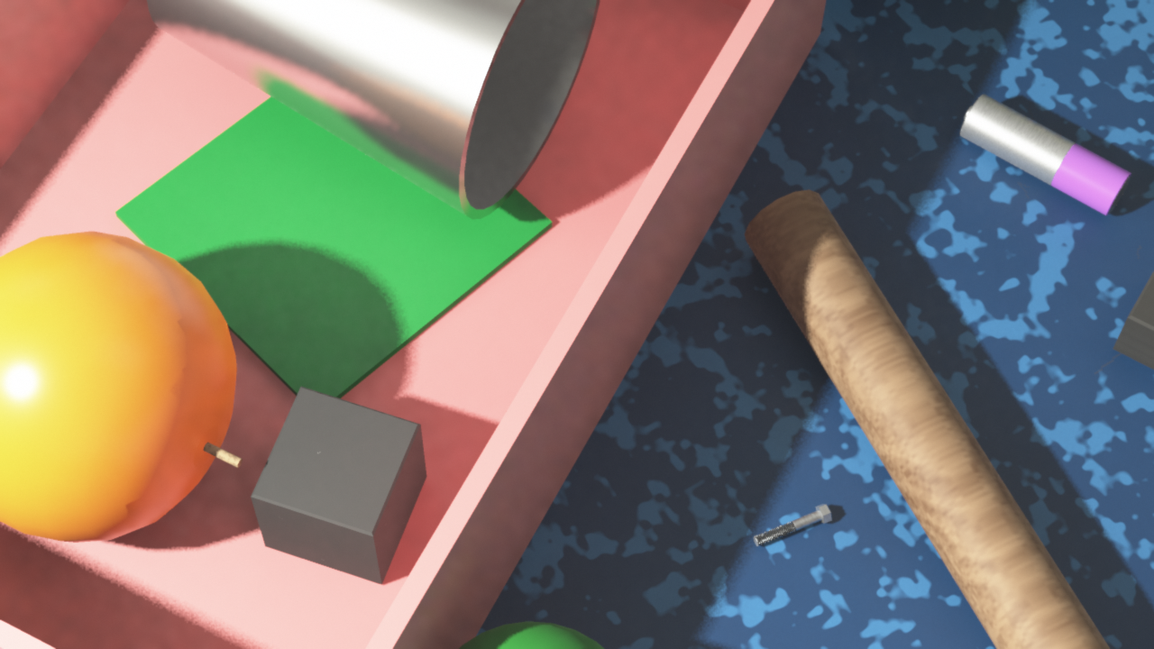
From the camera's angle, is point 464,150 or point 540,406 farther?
point 464,150

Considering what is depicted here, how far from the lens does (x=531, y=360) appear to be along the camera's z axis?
0.630 m

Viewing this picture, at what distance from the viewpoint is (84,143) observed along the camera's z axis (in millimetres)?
664

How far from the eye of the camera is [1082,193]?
2.138ft

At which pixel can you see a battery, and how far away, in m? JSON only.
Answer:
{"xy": [1045, 154], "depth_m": 0.653}

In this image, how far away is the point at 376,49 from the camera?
59.4 centimetres

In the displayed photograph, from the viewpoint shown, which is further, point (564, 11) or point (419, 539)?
point (564, 11)

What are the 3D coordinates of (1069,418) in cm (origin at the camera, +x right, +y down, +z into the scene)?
(13.9, 2.7, 62.6)

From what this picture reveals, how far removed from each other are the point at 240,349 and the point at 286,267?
2.8cm

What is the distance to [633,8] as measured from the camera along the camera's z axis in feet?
2.262

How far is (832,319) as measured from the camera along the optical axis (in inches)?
24.17

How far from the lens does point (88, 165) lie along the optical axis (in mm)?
660

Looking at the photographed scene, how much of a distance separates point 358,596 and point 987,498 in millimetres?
169

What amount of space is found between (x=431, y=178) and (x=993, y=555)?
18.1 cm

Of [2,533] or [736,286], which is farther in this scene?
[736,286]

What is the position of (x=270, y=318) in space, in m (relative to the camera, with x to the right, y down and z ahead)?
(-0.087, -0.002, 0.632)

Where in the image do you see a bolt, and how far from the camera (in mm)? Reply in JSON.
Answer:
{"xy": [795, 525], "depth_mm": 605}

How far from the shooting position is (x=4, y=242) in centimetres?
64.7
